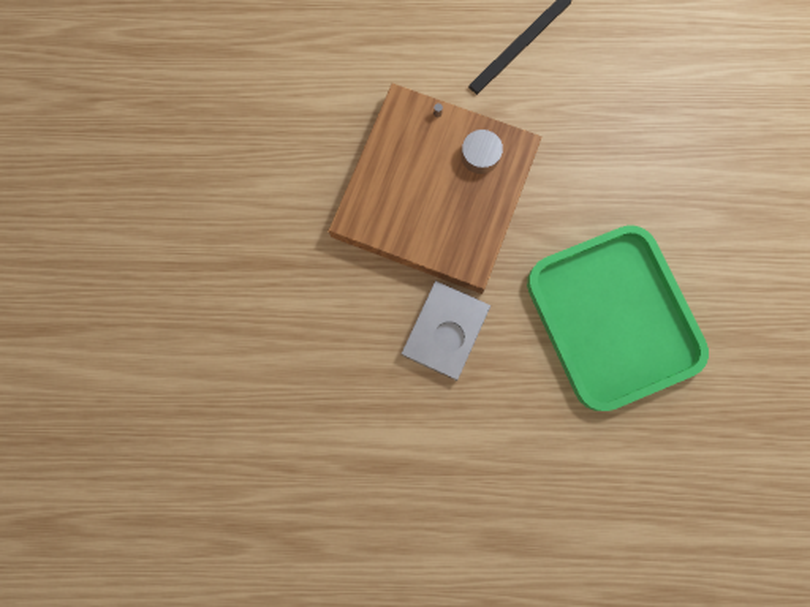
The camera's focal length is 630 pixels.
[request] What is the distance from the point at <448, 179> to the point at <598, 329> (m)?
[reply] 0.187m
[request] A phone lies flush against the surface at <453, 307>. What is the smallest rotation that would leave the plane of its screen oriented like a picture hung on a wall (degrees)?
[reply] 90°
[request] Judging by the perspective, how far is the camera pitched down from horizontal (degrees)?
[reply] 79°
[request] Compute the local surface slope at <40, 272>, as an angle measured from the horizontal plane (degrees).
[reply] 0°
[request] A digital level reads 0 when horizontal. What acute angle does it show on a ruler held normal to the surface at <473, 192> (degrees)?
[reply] 90°
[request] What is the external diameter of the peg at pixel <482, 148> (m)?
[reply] 0.035m
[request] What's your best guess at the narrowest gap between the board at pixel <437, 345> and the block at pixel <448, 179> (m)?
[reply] 0.006m
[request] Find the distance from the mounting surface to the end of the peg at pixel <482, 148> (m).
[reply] 0.015m
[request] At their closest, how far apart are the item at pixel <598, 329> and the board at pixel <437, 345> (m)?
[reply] 0.038m
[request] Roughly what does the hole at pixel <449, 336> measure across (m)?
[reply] 0.027m
